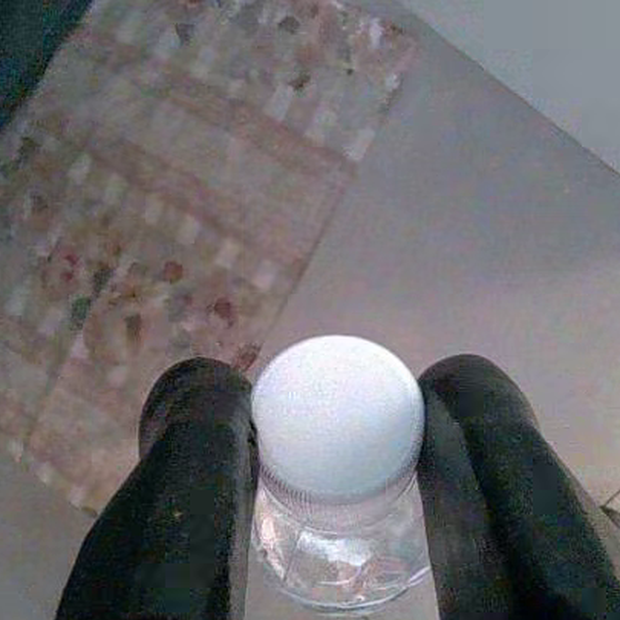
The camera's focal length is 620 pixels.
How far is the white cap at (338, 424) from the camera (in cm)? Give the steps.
Actual span ≈ 2.6 cm
Edge pixels: (338, 336), (338, 504)
Span in pixels = 504 − 336 = 168 px
Distance = focal length × actual span ÷ span in pixels = 620 × 2.6 ÷ 168 = 9.6 cm
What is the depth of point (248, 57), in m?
0.642
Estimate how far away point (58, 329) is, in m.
0.727
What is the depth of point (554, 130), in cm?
57.4
